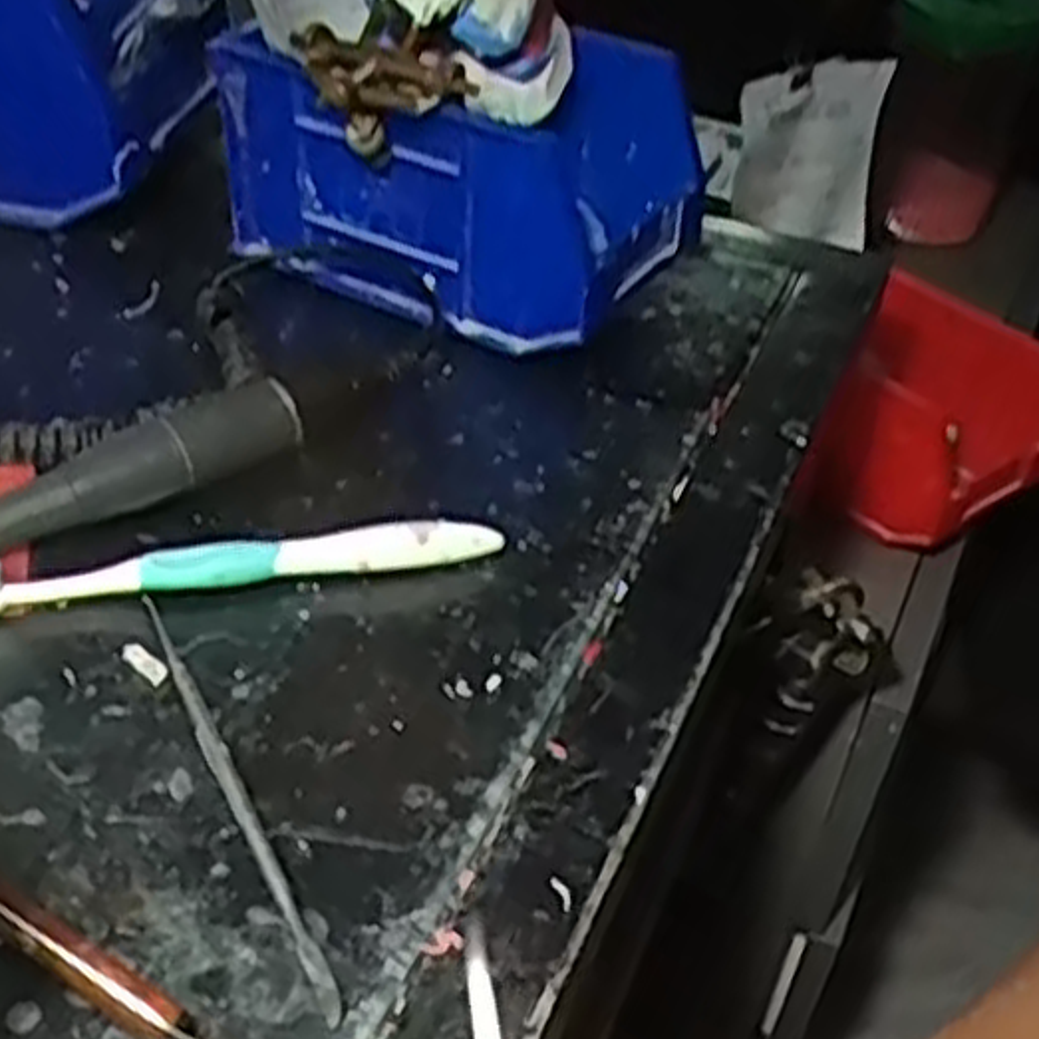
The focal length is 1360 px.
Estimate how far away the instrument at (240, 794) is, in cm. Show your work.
Endpoints: (143, 597), (340, 1023)
True span: about 12.7 cm
Apparent span = sqrt((340 - 143)^2 + (1023 - 597)^2) = 469 px
Depth = focal length * true span / apparent span = 1360 * 12.7 / 469 = 36.8 cm
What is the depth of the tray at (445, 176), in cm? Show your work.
Endpoints: (226, 183), (705, 183)
True span: about 19.0 cm
Apparent span = 705 - 226 = 479 px
Depth = focal length * true span / apparent span = 1360 * 19.0 / 479 = 53.9 cm
